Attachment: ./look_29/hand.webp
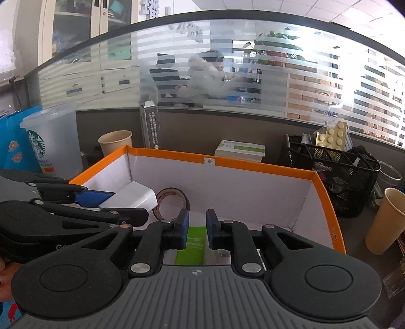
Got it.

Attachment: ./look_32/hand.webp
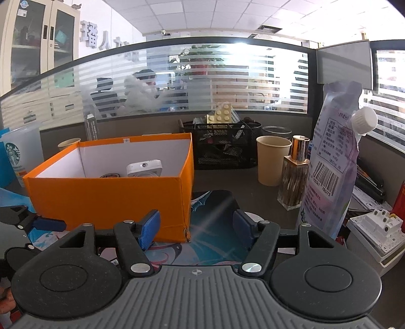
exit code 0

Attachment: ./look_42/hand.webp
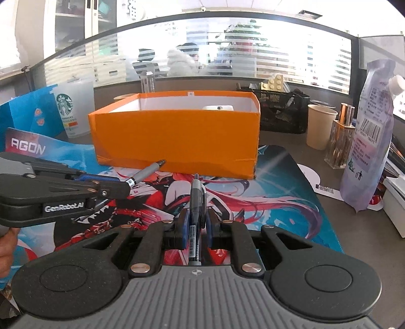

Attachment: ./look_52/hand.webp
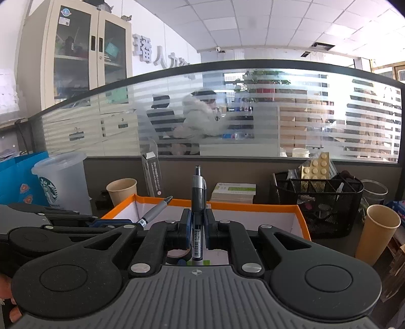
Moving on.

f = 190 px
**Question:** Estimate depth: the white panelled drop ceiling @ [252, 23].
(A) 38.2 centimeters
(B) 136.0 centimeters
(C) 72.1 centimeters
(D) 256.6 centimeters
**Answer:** D

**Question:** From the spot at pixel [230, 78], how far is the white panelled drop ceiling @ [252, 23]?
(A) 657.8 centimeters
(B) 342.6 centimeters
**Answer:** B

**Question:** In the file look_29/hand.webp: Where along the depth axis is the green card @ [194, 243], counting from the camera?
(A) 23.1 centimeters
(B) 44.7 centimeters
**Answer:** A

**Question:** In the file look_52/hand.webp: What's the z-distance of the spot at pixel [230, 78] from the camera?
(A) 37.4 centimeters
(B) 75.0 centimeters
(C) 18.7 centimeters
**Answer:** A

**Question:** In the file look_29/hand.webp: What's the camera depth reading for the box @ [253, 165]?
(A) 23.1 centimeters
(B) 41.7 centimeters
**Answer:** A

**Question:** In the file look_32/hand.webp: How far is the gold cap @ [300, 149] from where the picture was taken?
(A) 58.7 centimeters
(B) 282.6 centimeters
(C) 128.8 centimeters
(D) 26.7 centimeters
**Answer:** D

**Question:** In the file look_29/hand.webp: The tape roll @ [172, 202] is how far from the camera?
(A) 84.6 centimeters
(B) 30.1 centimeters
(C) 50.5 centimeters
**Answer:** B

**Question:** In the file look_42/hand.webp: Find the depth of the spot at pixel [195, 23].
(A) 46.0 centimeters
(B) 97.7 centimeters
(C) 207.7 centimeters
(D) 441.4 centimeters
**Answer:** A

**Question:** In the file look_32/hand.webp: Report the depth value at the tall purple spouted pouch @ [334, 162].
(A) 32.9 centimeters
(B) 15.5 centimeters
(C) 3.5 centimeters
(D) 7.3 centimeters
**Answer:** B

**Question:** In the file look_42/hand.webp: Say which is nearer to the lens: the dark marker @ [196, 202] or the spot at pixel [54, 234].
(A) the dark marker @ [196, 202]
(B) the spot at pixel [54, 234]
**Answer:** A

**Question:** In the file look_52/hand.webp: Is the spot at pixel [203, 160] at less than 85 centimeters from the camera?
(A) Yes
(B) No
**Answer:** A

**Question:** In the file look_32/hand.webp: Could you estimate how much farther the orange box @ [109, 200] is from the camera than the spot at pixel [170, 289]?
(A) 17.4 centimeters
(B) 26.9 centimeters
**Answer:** A

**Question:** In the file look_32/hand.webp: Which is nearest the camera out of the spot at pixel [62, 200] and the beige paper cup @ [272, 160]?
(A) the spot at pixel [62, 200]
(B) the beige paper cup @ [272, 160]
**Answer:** A

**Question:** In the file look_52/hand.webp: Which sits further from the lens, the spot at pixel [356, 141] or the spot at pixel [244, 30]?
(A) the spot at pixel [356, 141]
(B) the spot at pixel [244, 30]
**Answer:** B

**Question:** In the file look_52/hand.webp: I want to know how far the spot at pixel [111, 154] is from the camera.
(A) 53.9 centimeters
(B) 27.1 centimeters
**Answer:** A

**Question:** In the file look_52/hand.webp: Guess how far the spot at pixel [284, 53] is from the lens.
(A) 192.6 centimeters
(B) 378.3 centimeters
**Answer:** B

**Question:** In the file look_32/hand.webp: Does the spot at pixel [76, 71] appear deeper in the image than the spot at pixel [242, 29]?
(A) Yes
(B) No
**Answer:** B

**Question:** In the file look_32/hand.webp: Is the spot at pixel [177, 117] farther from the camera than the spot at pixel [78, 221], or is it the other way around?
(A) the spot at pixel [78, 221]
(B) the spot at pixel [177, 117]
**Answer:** B

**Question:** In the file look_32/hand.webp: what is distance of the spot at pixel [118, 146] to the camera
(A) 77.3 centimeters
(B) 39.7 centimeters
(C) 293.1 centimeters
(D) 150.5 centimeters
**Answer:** B

